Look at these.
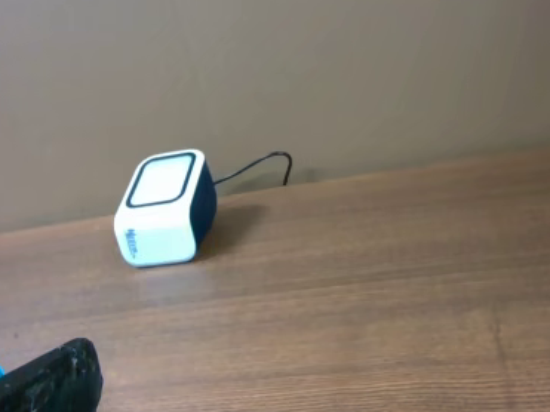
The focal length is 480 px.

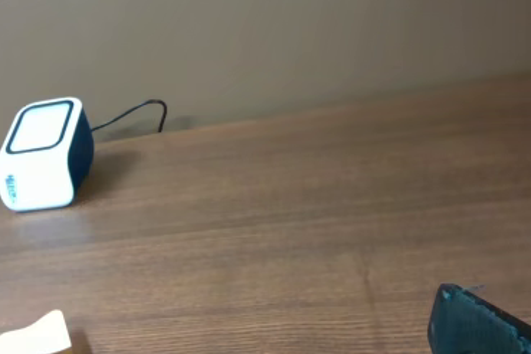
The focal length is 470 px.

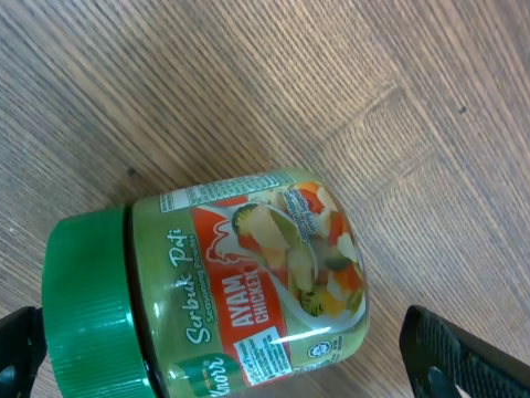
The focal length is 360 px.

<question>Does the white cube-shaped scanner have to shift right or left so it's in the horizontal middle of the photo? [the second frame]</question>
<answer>right</answer>
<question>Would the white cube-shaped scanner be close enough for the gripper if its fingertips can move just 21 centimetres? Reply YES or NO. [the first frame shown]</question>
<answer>NO</answer>
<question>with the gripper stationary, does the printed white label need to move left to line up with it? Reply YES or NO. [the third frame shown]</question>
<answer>YES</answer>
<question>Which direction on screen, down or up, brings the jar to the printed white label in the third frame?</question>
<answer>down</answer>
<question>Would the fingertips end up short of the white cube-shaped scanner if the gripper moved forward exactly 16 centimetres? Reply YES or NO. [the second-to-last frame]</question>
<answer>YES</answer>
